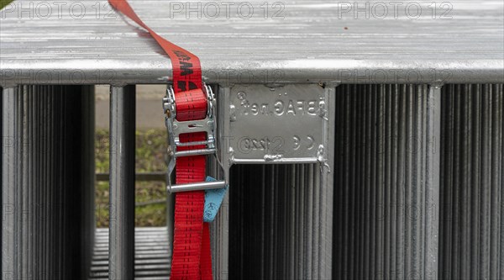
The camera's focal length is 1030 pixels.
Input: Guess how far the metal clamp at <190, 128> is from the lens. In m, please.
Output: Roughly 1.18m.
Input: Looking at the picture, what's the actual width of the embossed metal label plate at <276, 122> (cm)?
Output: Roughly 11cm.
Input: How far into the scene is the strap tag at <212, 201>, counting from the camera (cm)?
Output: Roughly 120cm.
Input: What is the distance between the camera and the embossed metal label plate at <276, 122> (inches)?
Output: Roughly 47in.
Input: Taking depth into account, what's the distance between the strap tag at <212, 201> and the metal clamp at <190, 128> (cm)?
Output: Roughly 9cm.
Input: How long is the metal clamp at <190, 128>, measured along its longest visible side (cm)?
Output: Roughly 12cm.
